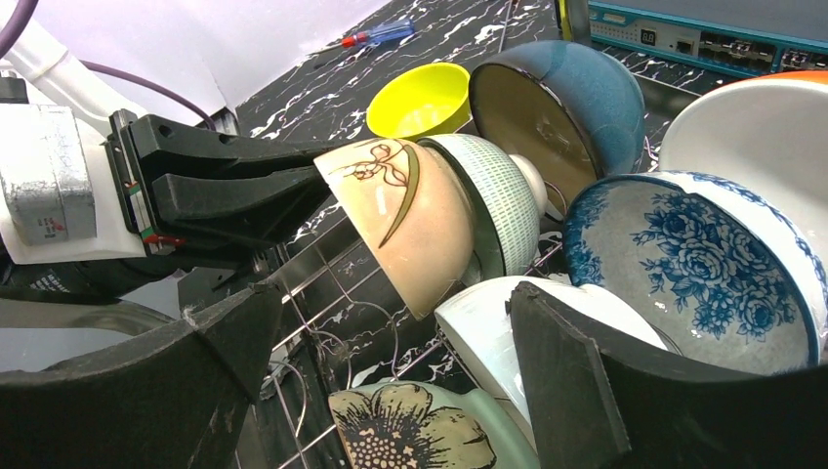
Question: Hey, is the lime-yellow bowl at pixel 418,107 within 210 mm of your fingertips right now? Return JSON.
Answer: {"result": false}

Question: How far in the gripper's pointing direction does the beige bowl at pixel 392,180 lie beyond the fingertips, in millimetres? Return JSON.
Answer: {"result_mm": 81}

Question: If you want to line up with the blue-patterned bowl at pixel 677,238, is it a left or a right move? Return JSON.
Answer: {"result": "right"}

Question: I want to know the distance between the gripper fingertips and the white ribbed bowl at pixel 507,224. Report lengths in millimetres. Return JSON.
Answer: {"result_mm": 100}

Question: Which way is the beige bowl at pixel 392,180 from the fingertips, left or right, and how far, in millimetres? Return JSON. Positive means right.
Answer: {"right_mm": -3}

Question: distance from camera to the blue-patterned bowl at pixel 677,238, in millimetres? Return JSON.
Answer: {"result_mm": 220}

